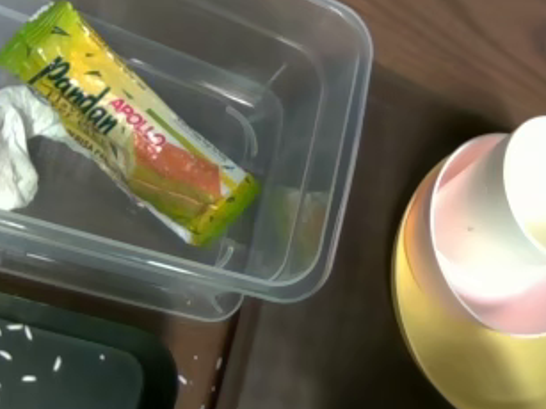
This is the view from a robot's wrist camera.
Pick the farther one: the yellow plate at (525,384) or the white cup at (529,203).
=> The yellow plate.
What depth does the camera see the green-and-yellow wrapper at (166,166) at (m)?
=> 0.298 metres.
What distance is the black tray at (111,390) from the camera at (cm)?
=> 28.8 centimetres.
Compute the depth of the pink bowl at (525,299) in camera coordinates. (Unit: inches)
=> 14.0 inches.
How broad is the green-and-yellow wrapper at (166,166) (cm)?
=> 4.4 centimetres.
